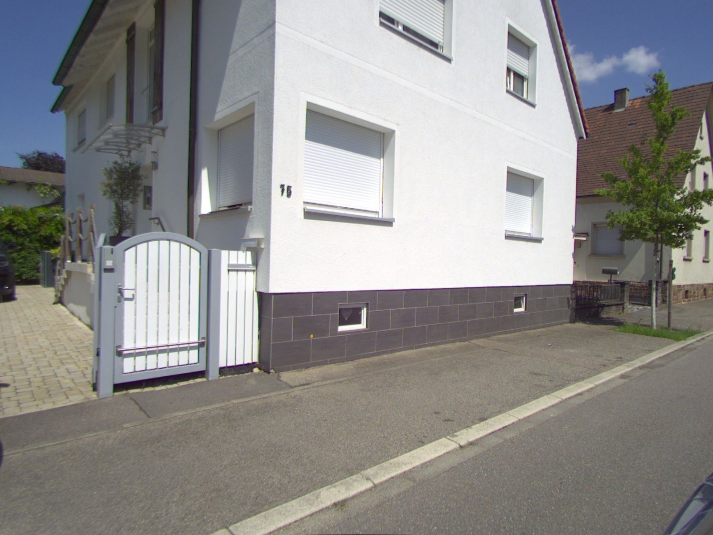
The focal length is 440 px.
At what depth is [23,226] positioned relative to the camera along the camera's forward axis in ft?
49.4

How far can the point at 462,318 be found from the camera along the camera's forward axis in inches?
315

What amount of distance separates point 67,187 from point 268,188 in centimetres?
1428

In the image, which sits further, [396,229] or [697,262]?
[697,262]

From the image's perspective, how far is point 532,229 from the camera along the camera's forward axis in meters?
10.2

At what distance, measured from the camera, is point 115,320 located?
4.50m

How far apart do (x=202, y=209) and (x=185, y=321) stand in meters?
2.43

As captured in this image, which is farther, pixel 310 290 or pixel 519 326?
pixel 519 326

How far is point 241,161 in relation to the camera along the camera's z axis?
6.55 meters

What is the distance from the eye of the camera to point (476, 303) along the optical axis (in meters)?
8.29

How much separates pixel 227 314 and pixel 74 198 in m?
13.1

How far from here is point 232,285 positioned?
17.7 ft

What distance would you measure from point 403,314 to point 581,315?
7132 millimetres

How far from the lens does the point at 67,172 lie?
52.7ft

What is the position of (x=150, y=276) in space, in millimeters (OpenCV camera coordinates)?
(-2200, 92, 4771)

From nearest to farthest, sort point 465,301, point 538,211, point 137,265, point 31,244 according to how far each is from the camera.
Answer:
point 137,265 < point 465,301 < point 538,211 < point 31,244

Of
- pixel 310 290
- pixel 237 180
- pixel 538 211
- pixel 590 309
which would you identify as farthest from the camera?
pixel 590 309

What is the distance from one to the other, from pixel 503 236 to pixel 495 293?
112 cm

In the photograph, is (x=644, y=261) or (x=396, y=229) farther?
(x=644, y=261)

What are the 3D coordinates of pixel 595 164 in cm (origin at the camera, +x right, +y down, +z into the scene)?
(1130, -467, 2068)

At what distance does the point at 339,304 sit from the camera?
6096 millimetres

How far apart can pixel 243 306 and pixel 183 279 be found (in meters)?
0.80

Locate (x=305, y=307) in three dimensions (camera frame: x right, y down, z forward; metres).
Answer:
(-0.65, 0.50, 5.72)
